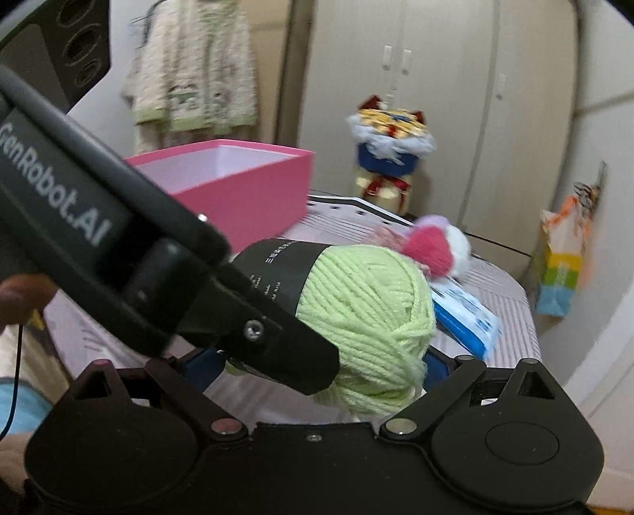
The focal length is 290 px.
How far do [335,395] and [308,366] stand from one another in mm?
28

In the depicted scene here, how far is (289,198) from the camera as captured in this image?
412 millimetres

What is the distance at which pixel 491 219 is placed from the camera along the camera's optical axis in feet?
3.168

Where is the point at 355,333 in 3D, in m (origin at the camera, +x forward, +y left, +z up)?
(0.095, -0.014, -0.019)

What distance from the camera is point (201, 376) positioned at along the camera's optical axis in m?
0.098

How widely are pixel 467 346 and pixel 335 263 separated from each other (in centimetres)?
22.9

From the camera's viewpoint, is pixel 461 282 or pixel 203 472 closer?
pixel 203 472

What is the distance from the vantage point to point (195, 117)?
965 millimetres

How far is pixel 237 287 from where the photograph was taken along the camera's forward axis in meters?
0.062

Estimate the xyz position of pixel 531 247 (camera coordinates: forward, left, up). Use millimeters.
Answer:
(936, -867, 110)

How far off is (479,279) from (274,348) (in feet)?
1.412

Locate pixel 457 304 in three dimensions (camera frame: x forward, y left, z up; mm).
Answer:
(280, -149, -31)

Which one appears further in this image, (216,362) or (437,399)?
(216,362)

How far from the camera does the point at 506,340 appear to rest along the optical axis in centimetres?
29.1

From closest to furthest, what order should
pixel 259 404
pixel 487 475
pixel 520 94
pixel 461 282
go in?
pixel 487 475 → pixel 259 404 → pixel 461 282 → pixel 520 94

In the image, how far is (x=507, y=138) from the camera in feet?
2.646

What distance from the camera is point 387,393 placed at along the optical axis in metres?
0.100

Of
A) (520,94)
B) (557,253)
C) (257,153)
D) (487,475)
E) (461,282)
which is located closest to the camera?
(487,475)

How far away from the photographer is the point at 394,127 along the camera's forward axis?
75.2cm

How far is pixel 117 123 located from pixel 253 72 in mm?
814

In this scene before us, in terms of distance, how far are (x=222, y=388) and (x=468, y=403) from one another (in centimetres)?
17.8

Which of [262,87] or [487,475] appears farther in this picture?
[262,87]

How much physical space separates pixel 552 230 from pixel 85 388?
0.859 m
